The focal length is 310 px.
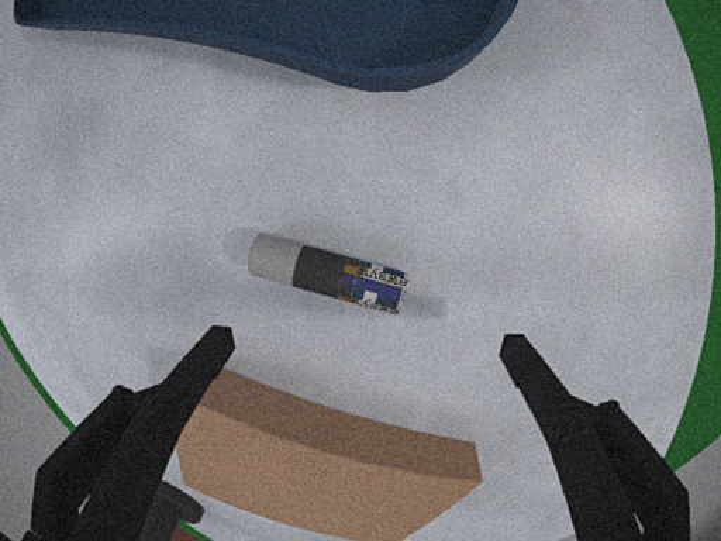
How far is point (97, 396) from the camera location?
212 mm

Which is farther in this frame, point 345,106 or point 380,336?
point 380,336

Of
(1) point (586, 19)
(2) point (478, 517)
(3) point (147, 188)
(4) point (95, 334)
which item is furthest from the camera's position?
(2) point (478, 517)

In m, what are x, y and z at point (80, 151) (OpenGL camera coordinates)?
(-0.166, 0.071, -0.124)

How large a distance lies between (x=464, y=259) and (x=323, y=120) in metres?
0.084

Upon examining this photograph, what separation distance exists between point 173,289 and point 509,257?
17.2 cm

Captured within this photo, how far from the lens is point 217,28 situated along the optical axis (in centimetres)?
9.7

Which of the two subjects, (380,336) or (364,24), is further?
(380,336)

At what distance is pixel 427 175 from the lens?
0.120 metres

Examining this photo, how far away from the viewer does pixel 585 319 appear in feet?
0.454

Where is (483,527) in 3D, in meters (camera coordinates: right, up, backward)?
(0.134, -0.280, -0.243)

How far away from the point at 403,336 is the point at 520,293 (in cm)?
6.1

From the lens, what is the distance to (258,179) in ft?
0.414

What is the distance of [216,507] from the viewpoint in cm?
27.2

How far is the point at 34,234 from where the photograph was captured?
0.492ft

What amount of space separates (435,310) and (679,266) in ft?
0.530

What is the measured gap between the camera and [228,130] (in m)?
0.118
